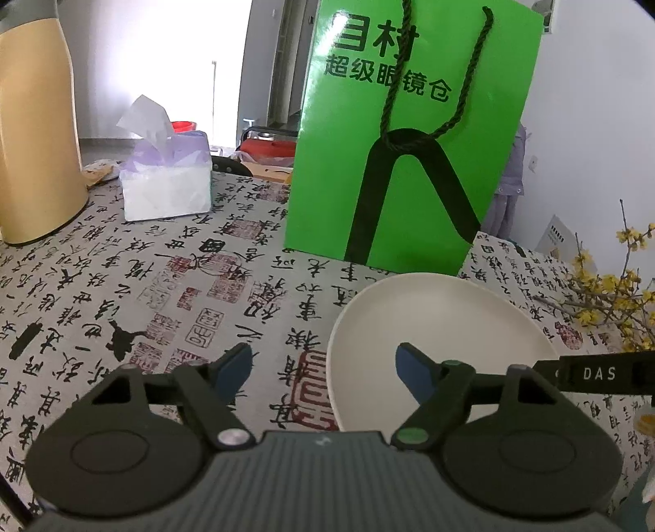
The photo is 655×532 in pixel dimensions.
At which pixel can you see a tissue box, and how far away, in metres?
(168,184), 0.292 metres

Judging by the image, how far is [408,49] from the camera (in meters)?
0.183

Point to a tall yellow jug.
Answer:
[37, 123]

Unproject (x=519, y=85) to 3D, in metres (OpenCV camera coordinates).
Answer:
(0.161, -0.154, 0.178)

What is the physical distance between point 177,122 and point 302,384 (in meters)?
2.930

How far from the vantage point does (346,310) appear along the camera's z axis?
0.700ft

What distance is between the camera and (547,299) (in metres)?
0.321

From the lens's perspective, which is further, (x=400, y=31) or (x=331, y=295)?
(x=331, y=295)

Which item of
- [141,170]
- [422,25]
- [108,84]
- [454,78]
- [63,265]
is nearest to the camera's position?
[422,25]

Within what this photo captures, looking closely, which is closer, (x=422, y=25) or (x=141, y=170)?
(x=422, y=25)

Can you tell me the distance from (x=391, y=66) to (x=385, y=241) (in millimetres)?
160

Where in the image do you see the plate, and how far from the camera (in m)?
[434,319], 0.260 m

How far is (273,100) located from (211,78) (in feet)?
3.824

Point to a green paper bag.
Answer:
(409,143)

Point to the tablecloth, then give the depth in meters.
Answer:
[143,287], 0.233 meters

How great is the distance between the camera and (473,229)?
0.869ft

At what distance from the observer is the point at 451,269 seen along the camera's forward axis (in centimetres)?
29.4

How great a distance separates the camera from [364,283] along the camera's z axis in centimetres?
28.5

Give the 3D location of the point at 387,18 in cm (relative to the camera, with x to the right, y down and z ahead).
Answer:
(4.8, -19.4, 17.0)

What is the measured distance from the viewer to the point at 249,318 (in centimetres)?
23.1

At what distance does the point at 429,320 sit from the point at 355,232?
107 mm

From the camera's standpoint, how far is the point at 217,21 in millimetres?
1786
